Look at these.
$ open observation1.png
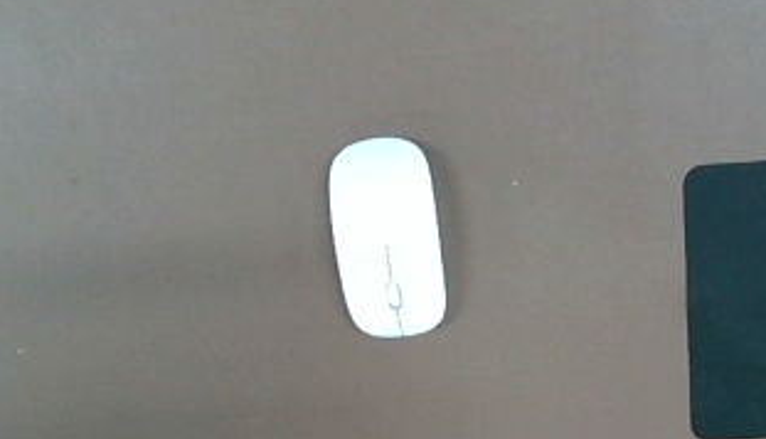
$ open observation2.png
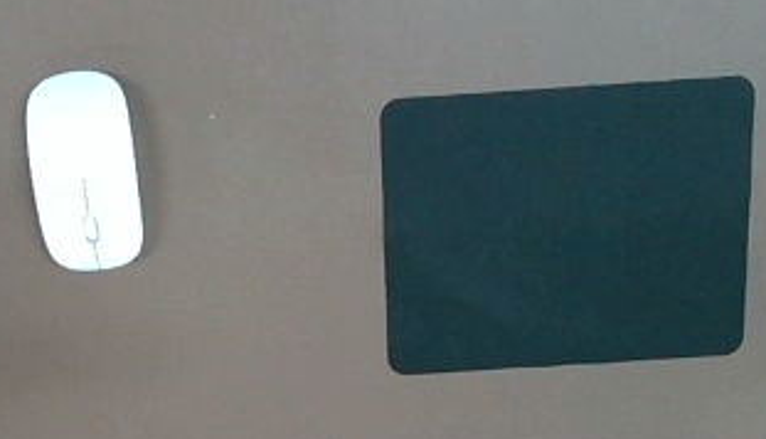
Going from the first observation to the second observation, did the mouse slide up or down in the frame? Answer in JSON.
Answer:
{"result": "up"}
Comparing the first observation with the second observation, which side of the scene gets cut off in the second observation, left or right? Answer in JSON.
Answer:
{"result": "left"}
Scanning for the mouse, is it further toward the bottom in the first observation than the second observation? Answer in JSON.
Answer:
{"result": "yes"}
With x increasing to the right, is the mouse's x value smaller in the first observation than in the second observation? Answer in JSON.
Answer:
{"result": "no"}
